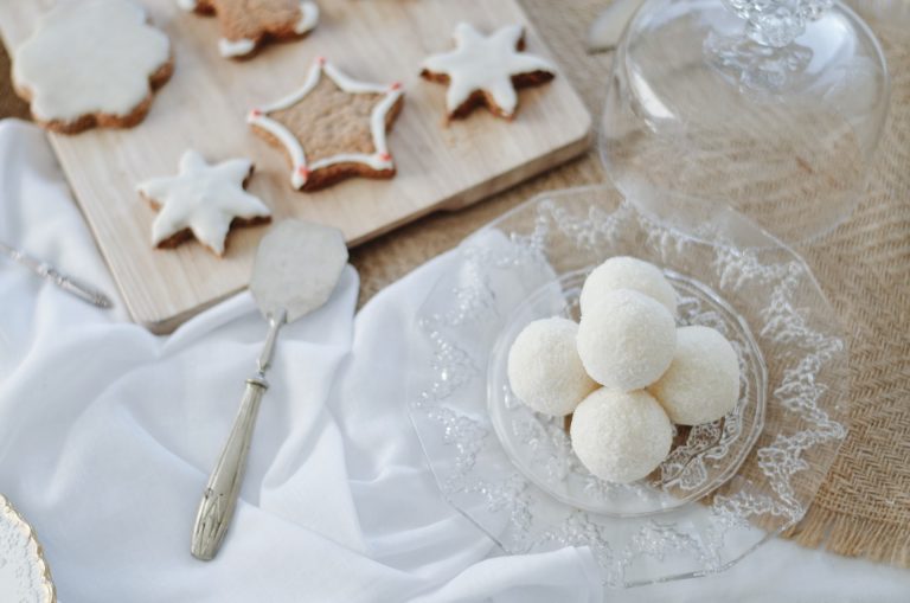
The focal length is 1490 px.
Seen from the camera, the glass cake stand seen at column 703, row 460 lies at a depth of 33.9 inches.
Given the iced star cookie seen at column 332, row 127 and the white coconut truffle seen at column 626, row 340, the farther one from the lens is the iced star cookie.
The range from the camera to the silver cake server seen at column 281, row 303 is 36.9 inches.
